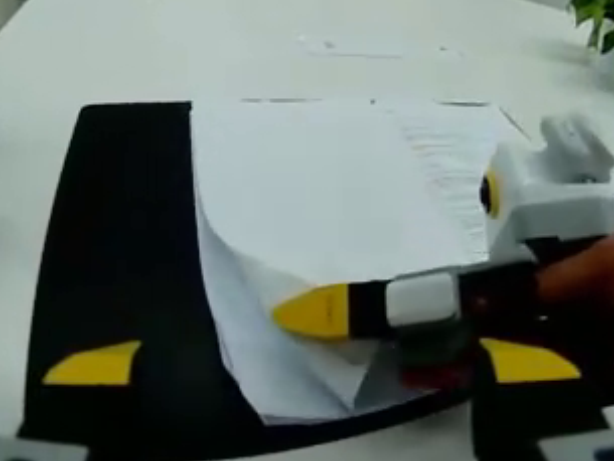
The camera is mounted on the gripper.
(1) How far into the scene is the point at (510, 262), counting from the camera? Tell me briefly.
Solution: From the viewpoint of this photo, the point at (510, 262) is 176 millimeters away.
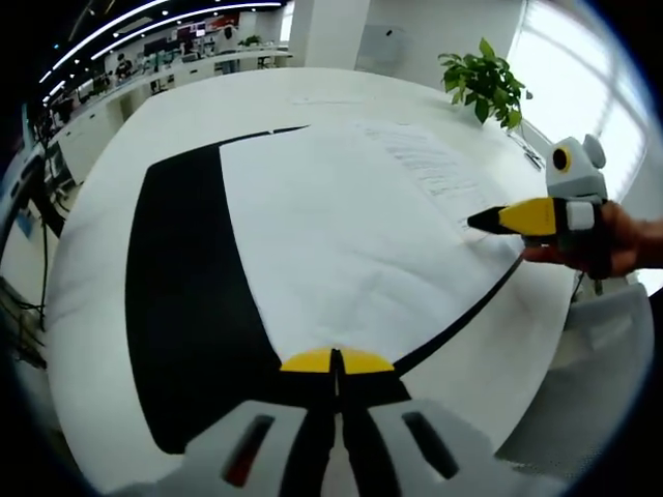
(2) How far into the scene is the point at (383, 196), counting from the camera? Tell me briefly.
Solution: From the viewpoint of this photo, the point at (383, 196) is 205 millimeters away.
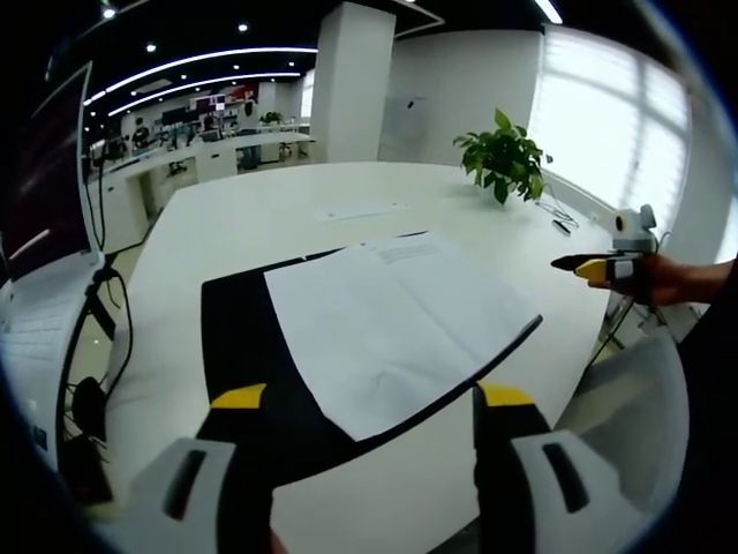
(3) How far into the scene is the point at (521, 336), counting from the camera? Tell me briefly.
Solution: From the viewpoint of this photo, the point at (521, 336) is 315 millimeters away.
